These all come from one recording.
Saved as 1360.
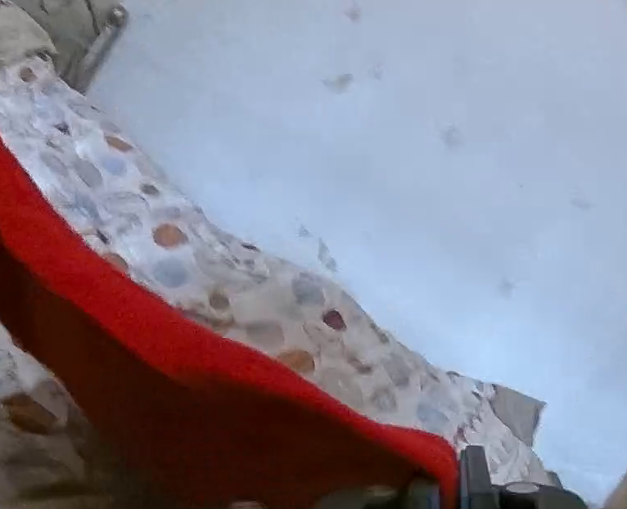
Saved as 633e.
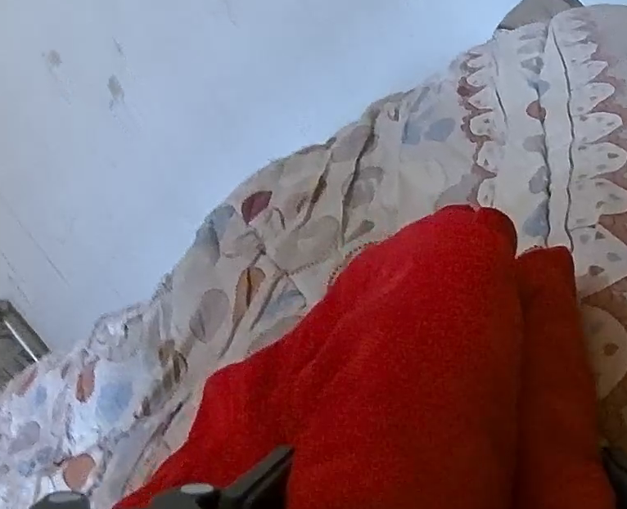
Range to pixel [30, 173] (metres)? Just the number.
1.80
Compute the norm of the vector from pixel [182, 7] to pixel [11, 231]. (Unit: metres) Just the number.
0.97
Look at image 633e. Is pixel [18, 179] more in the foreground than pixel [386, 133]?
No.
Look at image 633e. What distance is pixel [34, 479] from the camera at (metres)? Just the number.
0.68
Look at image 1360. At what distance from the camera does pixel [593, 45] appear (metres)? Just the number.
1.70
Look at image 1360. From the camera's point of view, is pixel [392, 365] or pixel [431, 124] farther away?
pixel [431, 124]
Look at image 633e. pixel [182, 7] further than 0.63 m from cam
Yes.
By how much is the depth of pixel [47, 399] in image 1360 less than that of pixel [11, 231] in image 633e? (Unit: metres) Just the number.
1.42
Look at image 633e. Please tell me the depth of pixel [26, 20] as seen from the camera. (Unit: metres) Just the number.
1.61
